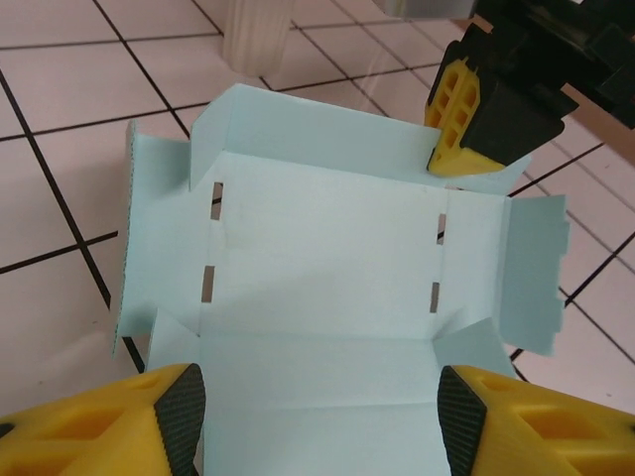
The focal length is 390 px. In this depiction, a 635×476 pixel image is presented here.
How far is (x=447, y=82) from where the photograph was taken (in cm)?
21.8

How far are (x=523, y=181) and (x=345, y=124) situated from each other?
0.276 metres

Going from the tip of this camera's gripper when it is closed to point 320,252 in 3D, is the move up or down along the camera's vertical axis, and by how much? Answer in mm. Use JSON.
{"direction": "up", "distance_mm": 27}

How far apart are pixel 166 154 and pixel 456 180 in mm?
174

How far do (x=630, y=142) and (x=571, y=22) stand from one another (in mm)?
487

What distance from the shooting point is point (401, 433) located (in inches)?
8.49

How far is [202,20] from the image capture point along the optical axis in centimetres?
40.8

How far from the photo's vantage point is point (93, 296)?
214 mm

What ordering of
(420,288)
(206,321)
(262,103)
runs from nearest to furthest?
(262,103) → (206,321) → (420,288)

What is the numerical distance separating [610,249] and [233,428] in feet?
1.253

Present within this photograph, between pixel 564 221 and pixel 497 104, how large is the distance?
87 millimetres

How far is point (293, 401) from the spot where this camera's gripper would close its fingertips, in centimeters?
12.8

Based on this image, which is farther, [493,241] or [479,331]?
[493,241]

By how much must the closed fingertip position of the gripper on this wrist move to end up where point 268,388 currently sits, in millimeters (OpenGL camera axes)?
(-27, -45, -116)

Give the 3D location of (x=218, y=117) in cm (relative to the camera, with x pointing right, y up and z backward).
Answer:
(-4.6, 5.8, -18.4)

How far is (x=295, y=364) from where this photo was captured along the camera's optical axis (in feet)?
0.718

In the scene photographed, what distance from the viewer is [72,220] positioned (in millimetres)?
236

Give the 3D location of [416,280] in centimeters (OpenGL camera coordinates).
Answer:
(6.4, -2.6, -25.2)

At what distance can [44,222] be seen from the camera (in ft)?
0.754

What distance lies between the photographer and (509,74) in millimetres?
185

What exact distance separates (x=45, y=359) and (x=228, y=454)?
10.1 centimetres

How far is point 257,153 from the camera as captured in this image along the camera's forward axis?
0.212m

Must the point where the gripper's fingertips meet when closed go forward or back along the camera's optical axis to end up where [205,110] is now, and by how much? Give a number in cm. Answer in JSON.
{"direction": "forward", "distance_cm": 7.8}

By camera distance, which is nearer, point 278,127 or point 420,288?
point 278,127

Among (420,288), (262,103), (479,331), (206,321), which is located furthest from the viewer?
(420,288)

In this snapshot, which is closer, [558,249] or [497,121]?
[497,121]

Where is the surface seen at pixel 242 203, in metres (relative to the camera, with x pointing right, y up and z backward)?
(-0.040, 0.020, -0.214)
